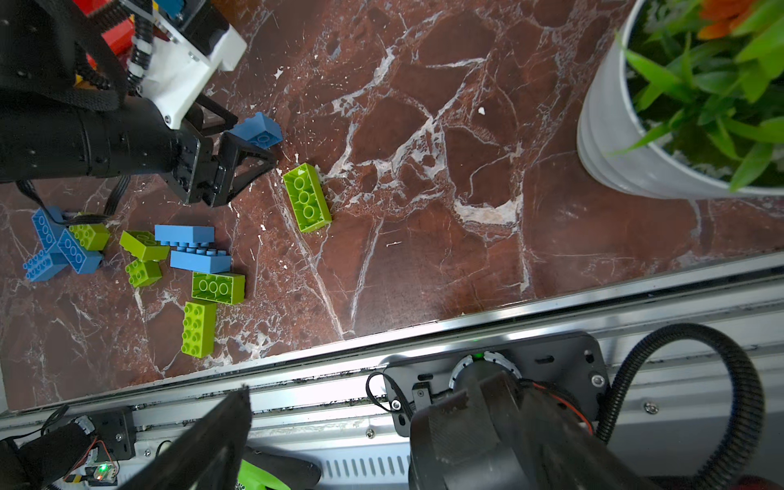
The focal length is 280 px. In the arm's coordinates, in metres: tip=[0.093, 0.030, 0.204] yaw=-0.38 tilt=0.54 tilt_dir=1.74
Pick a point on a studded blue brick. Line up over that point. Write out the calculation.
Studded blue brick: pixel (210, 264)
Going straight down, the gripper lands at: (436, 296)
Gap right in the image ≈ -0.263 m
Gap up in the image ≈ 0.027 m
Image right, in the arm's axes = (cos(yaw), sin(yaw)) = (cos(-0.38), sin(-0.38)) = (0.929, -0.371)
Image up, in the arm's axes = (-sin(yaw), cos(yaw)) = (0.371, 0.929)
Move = gap right × image right + gap up × image up = -0.263 × (0.929, -0.371) + 0.027 × (0.371, 0.929) = (-0.234, 0.123) m
New position = tip + move = (0.093, 0.030) + (-0.234, 0.123) = (-0.141, 0.153) m
Length of the move = √((-0.234)² + 0.123²) = 0.264 m
Lined up already (within 0.02 m)? 0.264 ≥ 0.02, so no
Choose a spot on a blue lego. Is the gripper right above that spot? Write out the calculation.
Blue lego: pixel (259, 130)
Going straight down, the gripper lands at: (436, 296)
Gap right in the image ≈ -0.190 m
Gap up in the image ≈ 0.169 m
Image right, in the arm's axes = (cos(yaw), sin(yaw)) = (cos(-0.38), sin(-0.38)) = (0.929, -0.371)
Image up, in the arm's axes = (-sin(yaw), cos(yaw)) = (0.371, 0.929)
Move = gap right × image right + gap up × image up = -0.190 × (0.929, -0.371) + 0.169 × (0.371, 0.929) = (-0.114, 0.227) m
New position = tip + move = (0.093, 0.030) + (-0.114, 0.227) = (-0.021, 0.257) m
Length of the move = √((-0.114)² + 0.227²) = 0.254 m
Lined up (within 0.02 m)? 0.254 ≥ 0.02, so no
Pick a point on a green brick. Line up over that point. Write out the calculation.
Green brick: pixel (311, 211)
Going straight down, the gripper lands at: (436, 296)
Gap right in the image ≈ -0.136 m
Gap up in the image ≈ 0.084 m
Image right, in the arm's axes = (cos(yaw), sin(yaw)) = (cos(-0.38), sin(-0.38)) = (0.929, -0.371)
Image up, in the arm's axes = (-sin(yaw), cos(yaw)) = (0.371, 0.929)
Move = gap right × image right + gap up × image up = -0.136 × (0.929, -0.371) + 0.084 × (0.371, 0.929) = (-0.095, 0.128) m
New position = tip + move = (0.093, 0.030) + (-0.095, 0.128) = (-0.002, 0.158) m
Length of the move = √((-0.095)² + 0.128²) = 0.159 m
Lined up already (within 0.02 m)? 0.159 ≥ 0.02, so no
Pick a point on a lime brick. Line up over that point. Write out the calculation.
Lime brick: pixel (137, 242)
Going straight down, the gripper lands at: (436, 296)
Gap right in the image ≈ -0.385 m
Gap up in the image ≈ 0.052 m
Image right, in the arm's axes = (cos(yaw), sin(yaw)) = (cos(-0.38), sin(-0.38)) = (0.929, -0.371)
Image up, in the arm's axes = (-sin(yaw), cos(yaw)) = (0.371, 0.929)
Move = gap right × image right + gap up × image up = -0.385 × (0.929, -0.371) + 0.052 × (0.371, 0.929) = (-0.338, 0.191) m
New position = tip + move = (0.093, 0.030) + (-0.338, 0.191) = (-0.245, 0.221) m
Length of the move = √((-0.338)² + 0.191²) = 0.388 m
Lined up already (within 0.02 m)? 0.388 ≥ 0.02, so no
